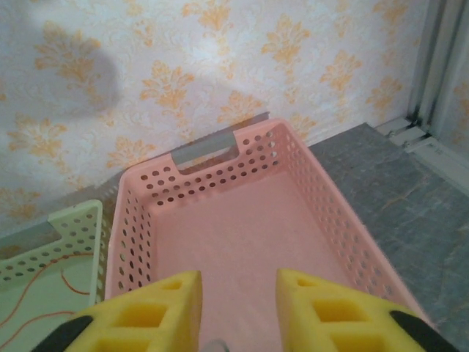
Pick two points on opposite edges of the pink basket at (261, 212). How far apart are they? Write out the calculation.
True size: about 21.5 cm
Edges: (108, 268), (357, 218)
Apparent size = sqrt((357 - 108)^2 + (268 - 218)^2) = 254 px
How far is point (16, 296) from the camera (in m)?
0.344
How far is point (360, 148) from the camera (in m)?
0.400
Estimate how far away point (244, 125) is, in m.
0.370
